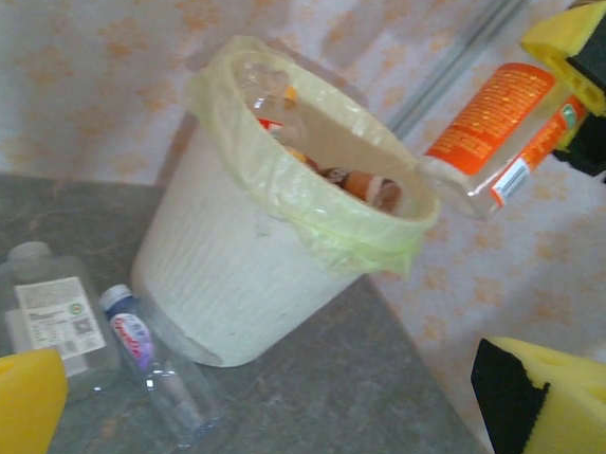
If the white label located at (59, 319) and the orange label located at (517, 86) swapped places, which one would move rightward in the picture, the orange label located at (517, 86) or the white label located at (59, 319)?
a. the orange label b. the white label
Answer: b
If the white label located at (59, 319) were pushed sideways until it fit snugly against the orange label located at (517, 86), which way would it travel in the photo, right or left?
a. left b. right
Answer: b
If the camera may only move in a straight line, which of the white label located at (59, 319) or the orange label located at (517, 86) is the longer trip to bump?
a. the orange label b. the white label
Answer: b
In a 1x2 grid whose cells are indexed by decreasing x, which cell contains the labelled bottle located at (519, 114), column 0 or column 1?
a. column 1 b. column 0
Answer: b
